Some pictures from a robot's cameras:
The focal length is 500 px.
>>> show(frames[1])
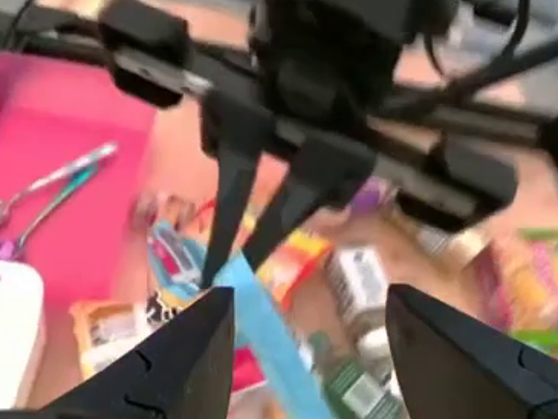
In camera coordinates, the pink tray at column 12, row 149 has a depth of 51.5 cm.
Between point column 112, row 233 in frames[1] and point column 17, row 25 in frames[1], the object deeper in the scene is point column 17, row 25 in frames[1].
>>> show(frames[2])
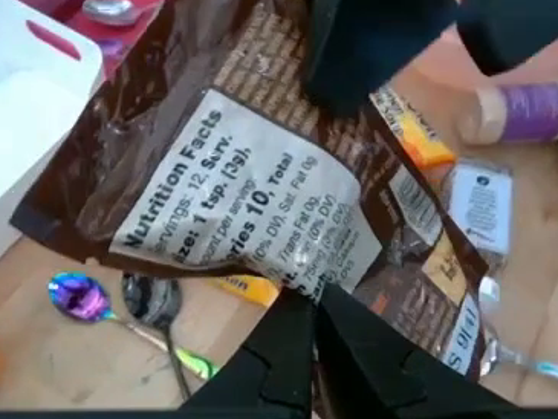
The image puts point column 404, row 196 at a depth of 12.5 cm.
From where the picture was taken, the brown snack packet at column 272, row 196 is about 9.4 cm away.
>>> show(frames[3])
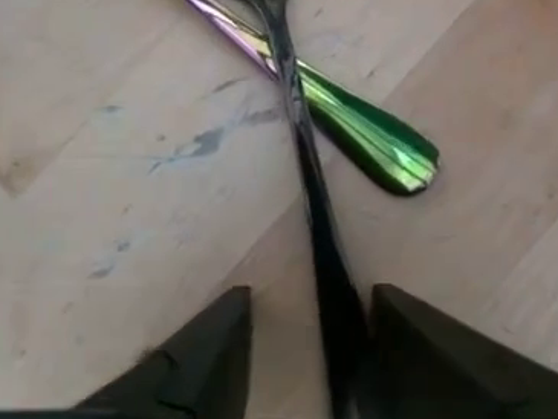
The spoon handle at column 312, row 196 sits 10.6 cm from the camera.
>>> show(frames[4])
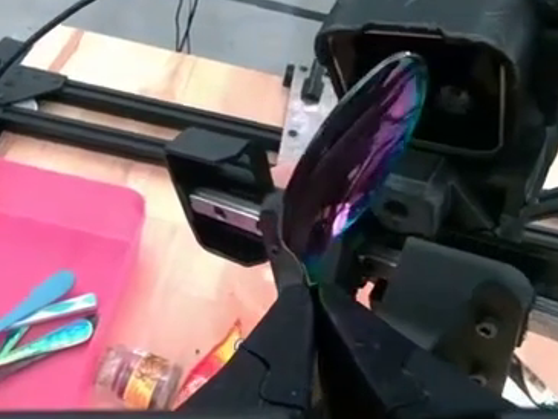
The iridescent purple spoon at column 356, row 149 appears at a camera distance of 10.2 cm.
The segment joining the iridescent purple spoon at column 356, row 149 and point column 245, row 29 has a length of 214.5 cm.
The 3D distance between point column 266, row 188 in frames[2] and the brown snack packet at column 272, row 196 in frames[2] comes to 0.2 cm.
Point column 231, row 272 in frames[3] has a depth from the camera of 10.5 cm.
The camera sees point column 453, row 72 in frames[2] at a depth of 43.8 cm.
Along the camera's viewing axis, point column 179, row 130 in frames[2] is 8.9 cm out.
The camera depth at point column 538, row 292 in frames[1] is 51.1 cm.
